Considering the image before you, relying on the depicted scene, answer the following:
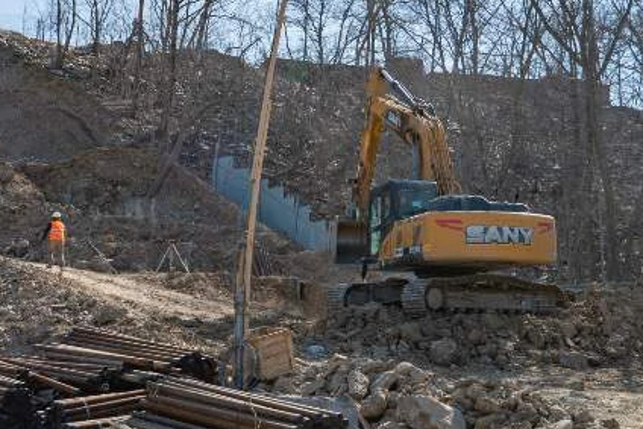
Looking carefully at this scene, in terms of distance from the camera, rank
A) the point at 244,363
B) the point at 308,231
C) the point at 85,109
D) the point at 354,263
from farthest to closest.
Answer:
the point at 85,109 > the point at 308,231 > the point at 354,263 > the point at 244,363

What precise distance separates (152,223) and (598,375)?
14.1 metres

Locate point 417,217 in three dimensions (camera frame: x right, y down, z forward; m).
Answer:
(1.44, 0.05, 16.09)

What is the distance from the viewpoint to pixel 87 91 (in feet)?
123

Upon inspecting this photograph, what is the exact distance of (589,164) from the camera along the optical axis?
2807 cm

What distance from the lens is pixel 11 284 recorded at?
58.6ft

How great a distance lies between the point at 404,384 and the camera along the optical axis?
11.8 metres

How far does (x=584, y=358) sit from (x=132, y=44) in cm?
3027

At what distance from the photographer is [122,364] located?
12884 millimetres

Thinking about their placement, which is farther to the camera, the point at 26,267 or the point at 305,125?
the point at 305,125

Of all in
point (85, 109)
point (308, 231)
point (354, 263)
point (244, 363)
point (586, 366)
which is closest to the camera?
point (244, 363)

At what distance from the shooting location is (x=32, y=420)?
37.1 ft

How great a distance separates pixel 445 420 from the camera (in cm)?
1011

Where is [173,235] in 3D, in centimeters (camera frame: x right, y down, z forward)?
(-375, 54, 2571)

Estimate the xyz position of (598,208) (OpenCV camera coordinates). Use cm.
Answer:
(791, -17, 3118)

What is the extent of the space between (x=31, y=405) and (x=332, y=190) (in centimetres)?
2260

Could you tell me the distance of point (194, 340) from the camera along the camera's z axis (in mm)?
16156

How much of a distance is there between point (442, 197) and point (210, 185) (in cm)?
1724

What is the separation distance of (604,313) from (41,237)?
13.8 metres

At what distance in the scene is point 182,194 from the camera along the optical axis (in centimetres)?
3071

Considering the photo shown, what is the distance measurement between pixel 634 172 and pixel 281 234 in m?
14.9

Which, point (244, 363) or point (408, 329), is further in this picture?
point (408, 329)

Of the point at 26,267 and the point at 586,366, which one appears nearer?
the point at 586,366
